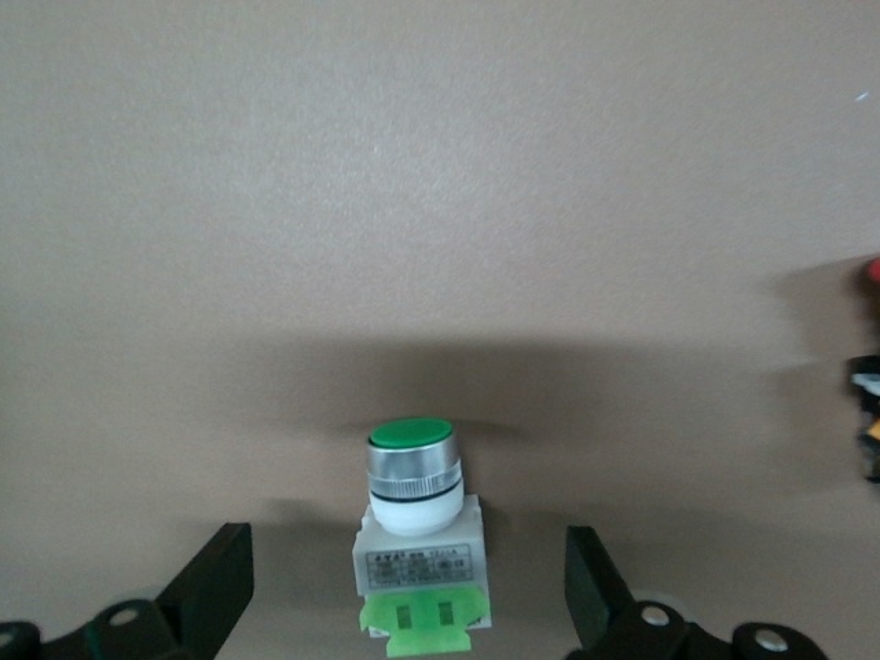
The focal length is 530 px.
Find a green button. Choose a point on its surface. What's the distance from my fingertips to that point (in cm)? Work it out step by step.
Where the fingertips would meet: pixel (410, 537), depth ~ 16.4 cm
Green button: pixel (404, 433), depth ~ 15.8 cm
Ahead = object depth - fingertip depth = 15.8 - 16.4 = -0.6 cm
Right of the fingertips ~ -0.1 cm
Down from the fingertips ~ -3.3 cm
Straight-line distance = sqrt(ahead**2 + right**2 + down**2) = sqrt((-0.6)**2 + (-0.1)**2 + (-3.3)**2) = 3.4 cm
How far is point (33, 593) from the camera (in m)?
0.179
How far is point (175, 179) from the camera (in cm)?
16.1
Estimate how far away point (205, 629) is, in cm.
12.1
